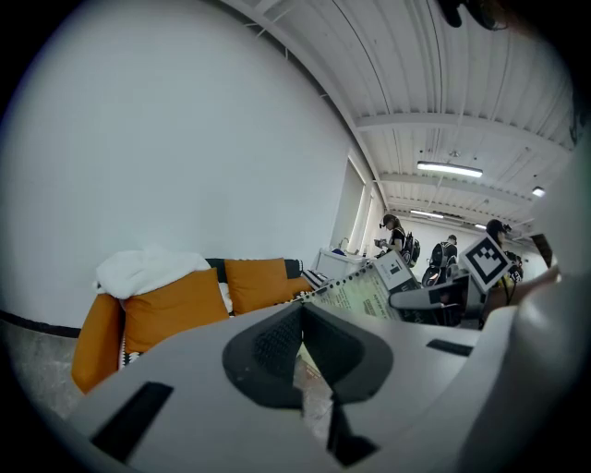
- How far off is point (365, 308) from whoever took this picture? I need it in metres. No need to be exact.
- approx. 0.19 metres
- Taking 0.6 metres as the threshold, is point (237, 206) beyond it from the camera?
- yes
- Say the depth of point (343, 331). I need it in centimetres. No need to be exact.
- approx. 7 centimetres
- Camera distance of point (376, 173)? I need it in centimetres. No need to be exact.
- approx. 296 centimetres
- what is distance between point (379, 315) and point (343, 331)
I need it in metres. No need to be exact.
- approx. 0.17 metres
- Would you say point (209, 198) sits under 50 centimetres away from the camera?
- no
